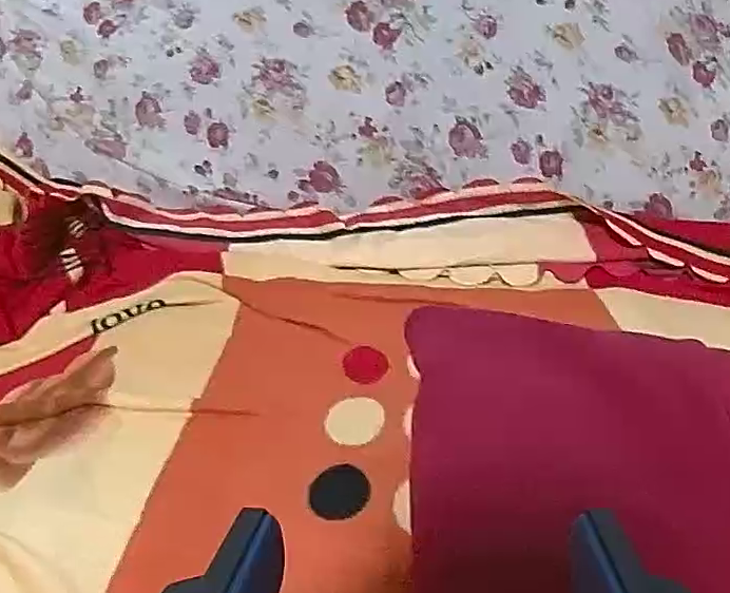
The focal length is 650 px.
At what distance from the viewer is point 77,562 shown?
0.798 ft

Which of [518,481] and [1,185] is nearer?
[518,481]

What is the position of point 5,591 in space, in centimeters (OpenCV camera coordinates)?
(-15.8, 12.0, 22.6)

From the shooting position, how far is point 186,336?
392 mm

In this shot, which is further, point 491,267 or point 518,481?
point 491,267

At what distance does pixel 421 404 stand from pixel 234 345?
171mm

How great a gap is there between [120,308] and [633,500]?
36.0 centimetres

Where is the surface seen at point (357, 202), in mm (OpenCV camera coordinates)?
(-7, -73, 499)

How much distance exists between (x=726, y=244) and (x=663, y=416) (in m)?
0.295

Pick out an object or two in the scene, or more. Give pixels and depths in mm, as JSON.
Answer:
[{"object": "floral quilt", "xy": [430, 17], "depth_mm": 472}, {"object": "patterned red-and-orange bedsheet", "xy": [30, 450], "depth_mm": 312}]

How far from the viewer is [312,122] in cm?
49.5

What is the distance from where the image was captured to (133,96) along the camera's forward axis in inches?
20.14

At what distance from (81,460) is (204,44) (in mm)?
361

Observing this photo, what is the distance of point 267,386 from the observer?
34.8cm

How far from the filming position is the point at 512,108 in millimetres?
473

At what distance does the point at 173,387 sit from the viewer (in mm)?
346

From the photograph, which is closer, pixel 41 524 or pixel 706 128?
pixel 41 524

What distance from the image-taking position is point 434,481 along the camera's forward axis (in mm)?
218
